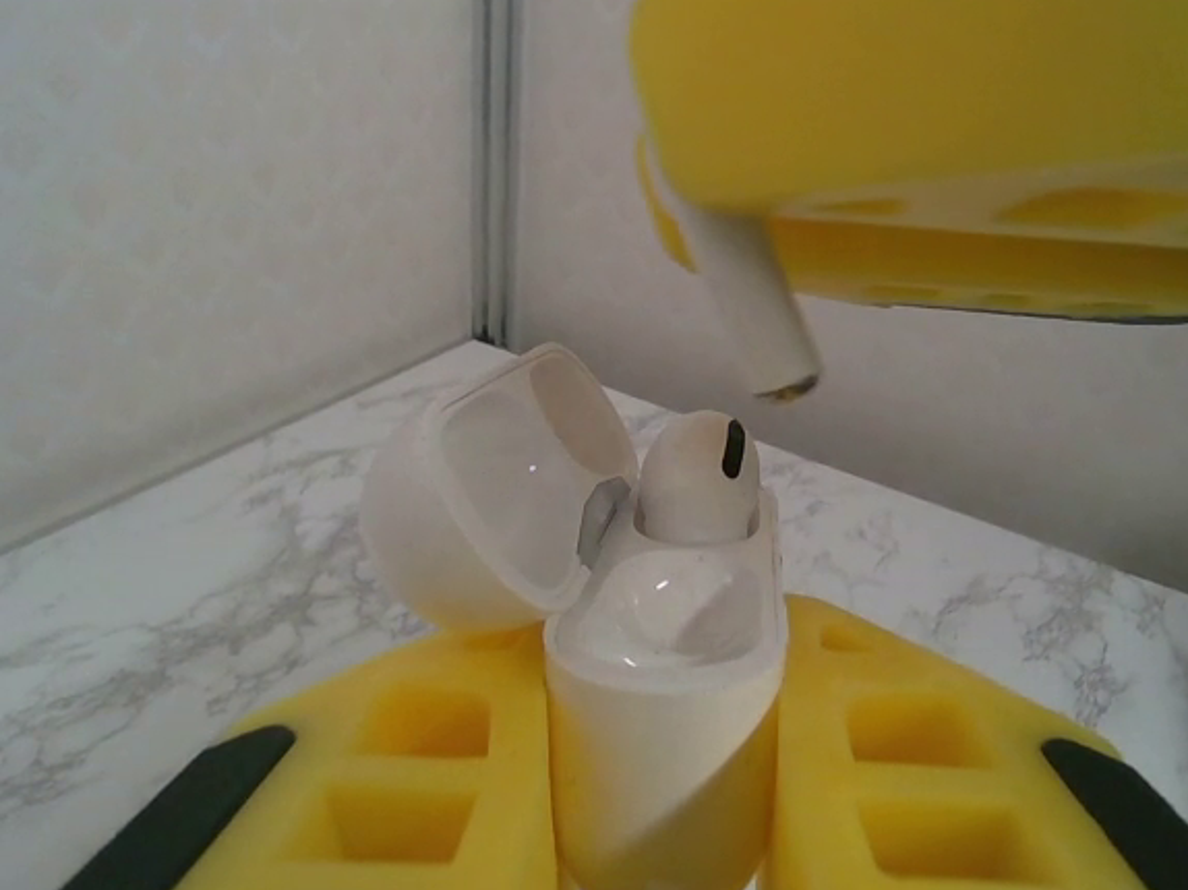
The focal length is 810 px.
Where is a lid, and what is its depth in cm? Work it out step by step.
Position in the image: (485, 491)
Opposite edges: (447, 396), (561, 609)
Apparent size = √((561 − 447)² + (609 − 396)²) = 242 px
Real size ≈ 2.1 cm
Distance = focal length × real size / apparent size = 810 × 2.1 / 242 = 7.0 cm
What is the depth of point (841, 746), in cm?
6.1
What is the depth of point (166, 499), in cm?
55.0
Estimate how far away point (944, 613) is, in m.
0.53
